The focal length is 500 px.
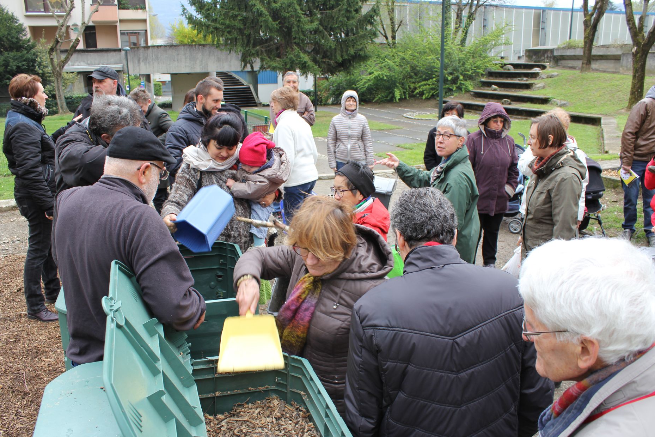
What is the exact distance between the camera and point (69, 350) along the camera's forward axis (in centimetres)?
212

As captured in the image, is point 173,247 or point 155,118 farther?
point 155,118

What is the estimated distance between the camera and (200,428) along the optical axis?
172cm

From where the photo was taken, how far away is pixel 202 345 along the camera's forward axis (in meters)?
2.62

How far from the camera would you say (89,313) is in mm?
2068

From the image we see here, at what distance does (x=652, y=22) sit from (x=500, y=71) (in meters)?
25.9

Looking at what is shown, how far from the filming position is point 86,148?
3173 mm

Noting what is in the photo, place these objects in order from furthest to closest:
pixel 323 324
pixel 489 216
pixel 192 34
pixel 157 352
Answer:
pixel 192 34, pixel 489 216, pixel 323 324, pixel 157 352

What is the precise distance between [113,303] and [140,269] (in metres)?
0.44

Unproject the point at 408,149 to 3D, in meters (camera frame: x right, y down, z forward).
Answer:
(2.20, -1.88, 13.62)

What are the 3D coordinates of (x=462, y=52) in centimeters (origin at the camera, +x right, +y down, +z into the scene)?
(704, -865, 2612)

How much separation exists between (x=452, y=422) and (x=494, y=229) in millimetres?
3833

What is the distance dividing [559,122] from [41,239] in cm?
437

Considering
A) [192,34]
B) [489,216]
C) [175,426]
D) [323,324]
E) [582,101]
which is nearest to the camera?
[175,426]

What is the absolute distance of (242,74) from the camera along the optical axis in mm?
35563

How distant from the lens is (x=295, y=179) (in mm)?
5639

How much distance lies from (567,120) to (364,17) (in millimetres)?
19400

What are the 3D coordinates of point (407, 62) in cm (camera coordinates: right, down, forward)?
(431, -840, 2701)

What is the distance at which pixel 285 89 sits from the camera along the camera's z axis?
5.79 meters

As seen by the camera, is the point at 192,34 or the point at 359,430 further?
the point at 192,34

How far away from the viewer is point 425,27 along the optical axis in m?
29.5

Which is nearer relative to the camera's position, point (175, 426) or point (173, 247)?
point (175, 426)

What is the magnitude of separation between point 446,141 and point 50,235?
3.55 metres
